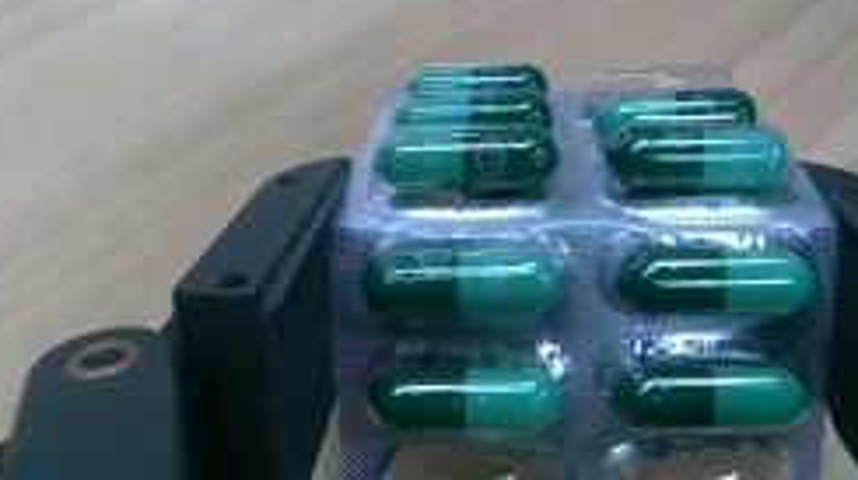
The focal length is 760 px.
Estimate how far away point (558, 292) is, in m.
0.08
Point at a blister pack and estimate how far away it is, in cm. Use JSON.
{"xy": [586, 236], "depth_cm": 7.9}
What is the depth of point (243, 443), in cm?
7.1
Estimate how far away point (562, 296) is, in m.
0.08
